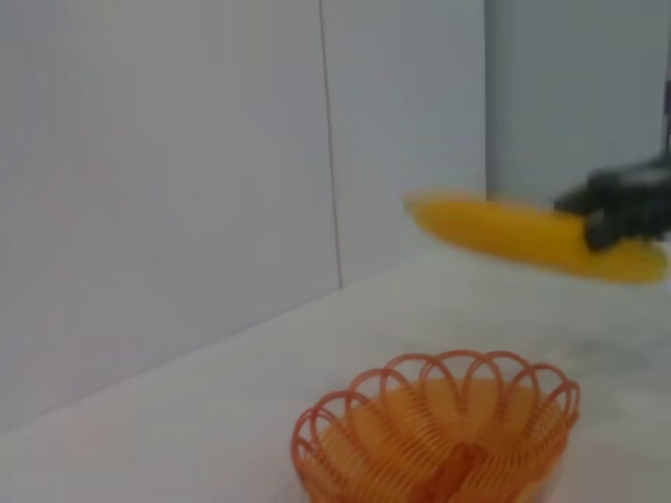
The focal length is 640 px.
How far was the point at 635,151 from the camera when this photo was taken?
34.34 inches

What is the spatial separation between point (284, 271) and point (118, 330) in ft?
0.64

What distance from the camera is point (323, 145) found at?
690 millimetres

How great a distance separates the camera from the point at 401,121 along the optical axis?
31.38 inches

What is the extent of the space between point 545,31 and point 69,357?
0.76 metres

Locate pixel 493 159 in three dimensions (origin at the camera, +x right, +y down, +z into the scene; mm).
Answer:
(257, -148, 1001)

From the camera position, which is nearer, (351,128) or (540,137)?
(351,128)

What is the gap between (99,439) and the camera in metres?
0.44

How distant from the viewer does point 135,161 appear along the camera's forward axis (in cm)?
51.8

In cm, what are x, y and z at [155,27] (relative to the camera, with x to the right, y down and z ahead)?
(-13.9, -18.2, 51.8)

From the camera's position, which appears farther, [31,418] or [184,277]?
[184,277]

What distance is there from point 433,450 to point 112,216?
0.31 meters

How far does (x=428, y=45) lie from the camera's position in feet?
2.71

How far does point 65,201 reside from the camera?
47.7 centimetres

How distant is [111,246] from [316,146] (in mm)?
258

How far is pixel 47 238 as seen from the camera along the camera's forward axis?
470 mm

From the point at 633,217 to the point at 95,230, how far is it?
380 mm

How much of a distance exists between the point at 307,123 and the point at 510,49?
432 millimetres

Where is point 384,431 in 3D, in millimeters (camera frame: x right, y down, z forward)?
(33, 103, 374)

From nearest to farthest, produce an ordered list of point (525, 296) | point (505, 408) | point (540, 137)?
point (505, 408), point (525, 296), point (540, 137)

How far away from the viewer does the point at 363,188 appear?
75.4 centimetres

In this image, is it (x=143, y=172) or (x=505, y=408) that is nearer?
(x=505, y=408)

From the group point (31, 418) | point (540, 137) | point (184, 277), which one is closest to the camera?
point (31, 418)
